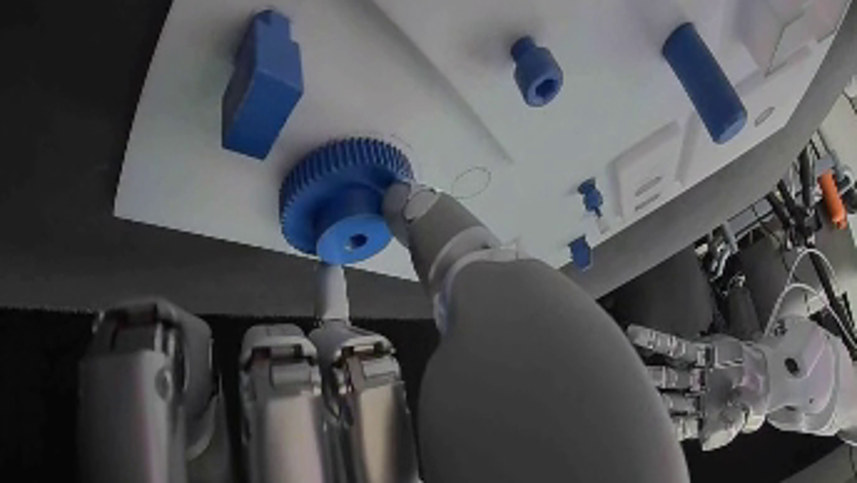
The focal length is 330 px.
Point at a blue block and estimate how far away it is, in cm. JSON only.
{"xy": [262, 83], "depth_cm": 6.2}
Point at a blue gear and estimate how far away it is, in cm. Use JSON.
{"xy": [347, 192], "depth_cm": 12.4}
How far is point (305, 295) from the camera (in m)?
0.223
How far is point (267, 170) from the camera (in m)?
0.116
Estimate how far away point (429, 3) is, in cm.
7.0
